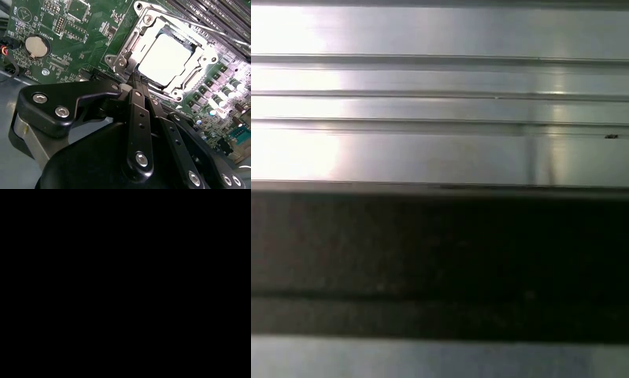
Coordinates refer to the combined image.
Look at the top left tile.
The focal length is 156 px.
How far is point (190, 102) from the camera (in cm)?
18.8
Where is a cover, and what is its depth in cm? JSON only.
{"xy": [129, 45], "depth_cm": 14.7}
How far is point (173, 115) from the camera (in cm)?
11.9
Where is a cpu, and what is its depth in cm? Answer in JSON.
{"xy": [168, 59], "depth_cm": 15.3}
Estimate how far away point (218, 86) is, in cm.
17.3
